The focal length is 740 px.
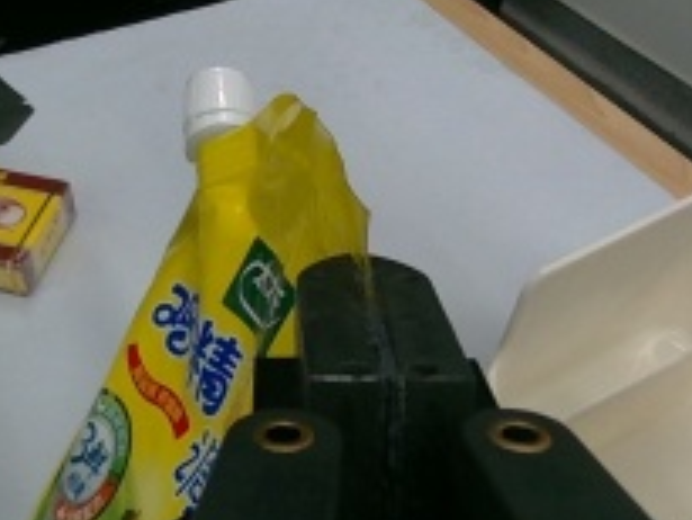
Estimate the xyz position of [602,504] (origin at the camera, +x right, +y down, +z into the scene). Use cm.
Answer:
(2.1, 2.0, 6.2)

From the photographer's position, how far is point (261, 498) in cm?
6.1

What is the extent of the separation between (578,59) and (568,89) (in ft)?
3.942

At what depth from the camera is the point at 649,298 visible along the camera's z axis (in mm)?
325

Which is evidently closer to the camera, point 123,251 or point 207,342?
point 207,342

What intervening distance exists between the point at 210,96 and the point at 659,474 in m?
0.239

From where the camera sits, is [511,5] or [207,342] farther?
[511,5]

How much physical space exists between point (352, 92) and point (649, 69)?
49.93 inches

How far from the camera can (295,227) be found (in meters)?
0.166

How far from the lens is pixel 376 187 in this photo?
0.414 meters

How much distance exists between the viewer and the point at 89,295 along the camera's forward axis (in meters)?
0.343

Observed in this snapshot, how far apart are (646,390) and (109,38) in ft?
1.302

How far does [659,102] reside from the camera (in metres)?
1.544

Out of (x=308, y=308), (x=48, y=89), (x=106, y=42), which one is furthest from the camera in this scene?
(x=106, y=42)

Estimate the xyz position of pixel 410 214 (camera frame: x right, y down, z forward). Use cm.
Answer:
(3.4, -2.5, 40.2)

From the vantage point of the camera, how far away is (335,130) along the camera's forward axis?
446 millimetres

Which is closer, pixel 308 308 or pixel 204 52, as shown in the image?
pixel 308 308

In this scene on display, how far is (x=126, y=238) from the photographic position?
371mm

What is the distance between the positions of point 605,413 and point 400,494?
20.9cm

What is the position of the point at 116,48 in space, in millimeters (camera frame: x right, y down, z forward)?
(-154, -141, 482)

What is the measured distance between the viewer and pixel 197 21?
0.514 meters

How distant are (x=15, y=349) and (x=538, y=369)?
228mm

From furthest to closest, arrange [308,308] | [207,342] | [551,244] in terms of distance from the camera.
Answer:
[551,244], [207,342], [308,308]
